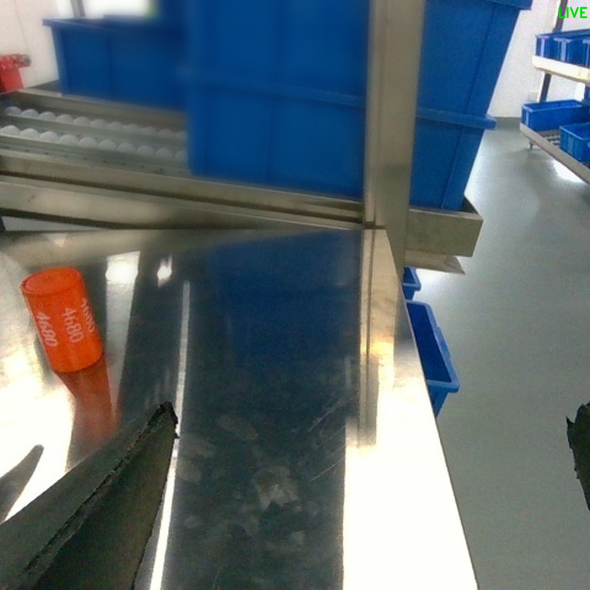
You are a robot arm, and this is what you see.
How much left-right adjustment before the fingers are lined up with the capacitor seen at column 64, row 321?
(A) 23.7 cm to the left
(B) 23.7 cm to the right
(A) 23.7 cm to the left
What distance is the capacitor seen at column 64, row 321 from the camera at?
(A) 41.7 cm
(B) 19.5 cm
(A) 41.7 cm
